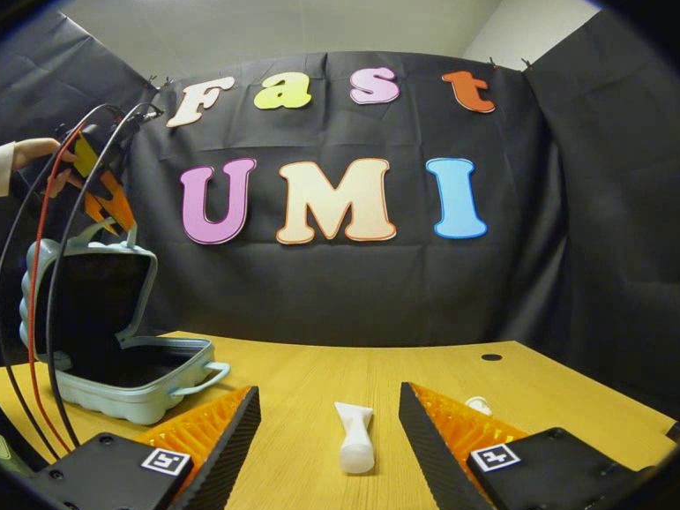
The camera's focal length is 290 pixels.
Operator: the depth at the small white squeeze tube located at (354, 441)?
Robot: 235 mm
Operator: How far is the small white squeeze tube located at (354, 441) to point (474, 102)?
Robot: 1337 mm
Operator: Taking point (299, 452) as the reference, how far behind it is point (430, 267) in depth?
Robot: 593 mm
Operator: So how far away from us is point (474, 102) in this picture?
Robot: 942 mm
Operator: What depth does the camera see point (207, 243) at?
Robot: 909 mm
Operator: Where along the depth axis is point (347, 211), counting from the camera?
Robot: 923 mm
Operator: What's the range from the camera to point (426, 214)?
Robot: 894 mm
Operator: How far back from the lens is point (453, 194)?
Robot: 895 mm
